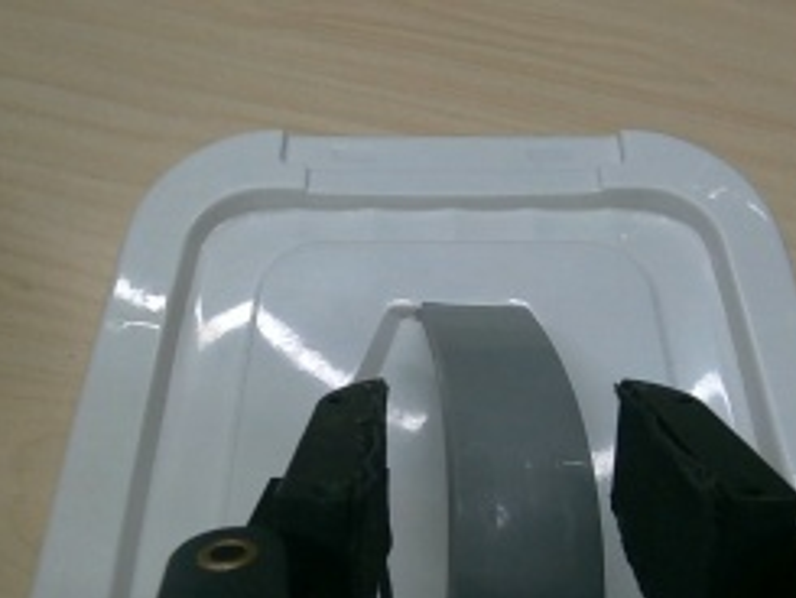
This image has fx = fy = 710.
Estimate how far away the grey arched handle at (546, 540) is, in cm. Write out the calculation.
Physical size ≈ 2.3 cm
Opposite edges: (451, 544), (600, 539)
Apparent size = sqrt((600 - 451)^2 + (544 - 539)^2) = 149 px
Distance from the camera = focal length * physical size / apparent size = 710 * 2.3 / 149 = 11.0 cm
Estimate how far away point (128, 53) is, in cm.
22.2
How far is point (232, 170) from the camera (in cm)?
18.6
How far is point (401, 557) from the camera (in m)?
0.148
